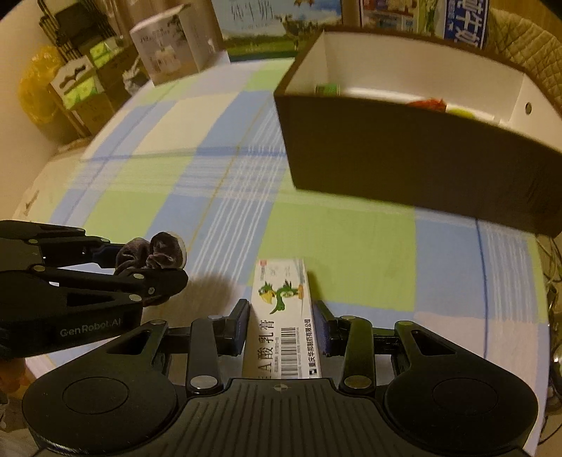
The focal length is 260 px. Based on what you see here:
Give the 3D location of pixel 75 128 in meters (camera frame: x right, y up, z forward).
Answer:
(-1.167, 0.656, 1.047)

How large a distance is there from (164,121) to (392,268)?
459 mm

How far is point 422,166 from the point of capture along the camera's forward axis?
19.7 cm

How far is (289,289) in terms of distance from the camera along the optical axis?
0.493ft

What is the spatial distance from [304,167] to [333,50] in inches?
9.56

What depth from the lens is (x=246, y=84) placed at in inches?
17.30

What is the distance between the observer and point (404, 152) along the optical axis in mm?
192

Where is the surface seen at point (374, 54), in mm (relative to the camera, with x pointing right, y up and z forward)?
(142, 287, 306)

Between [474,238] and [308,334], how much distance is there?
209 millimetres

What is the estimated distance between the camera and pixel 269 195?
11.24 inches

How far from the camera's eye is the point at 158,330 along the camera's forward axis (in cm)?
8.1

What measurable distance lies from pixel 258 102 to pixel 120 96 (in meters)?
1.031

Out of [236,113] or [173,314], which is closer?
[173,314]

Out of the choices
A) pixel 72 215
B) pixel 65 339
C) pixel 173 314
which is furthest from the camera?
pixel 72 215

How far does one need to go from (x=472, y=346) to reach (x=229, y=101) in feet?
1.619

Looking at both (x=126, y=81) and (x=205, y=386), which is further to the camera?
(x=126, y=81)

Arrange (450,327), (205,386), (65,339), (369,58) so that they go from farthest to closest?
(369,58) → (450,327) → (65,339) → (205,386)

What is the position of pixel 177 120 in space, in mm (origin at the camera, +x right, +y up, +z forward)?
(-188, 225, 417)

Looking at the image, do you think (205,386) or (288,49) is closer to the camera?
(205,386)

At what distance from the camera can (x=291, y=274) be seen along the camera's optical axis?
0.161 m

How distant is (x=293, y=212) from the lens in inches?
10.56

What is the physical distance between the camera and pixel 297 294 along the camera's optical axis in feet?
0.483

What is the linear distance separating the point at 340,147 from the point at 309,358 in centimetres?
17.2
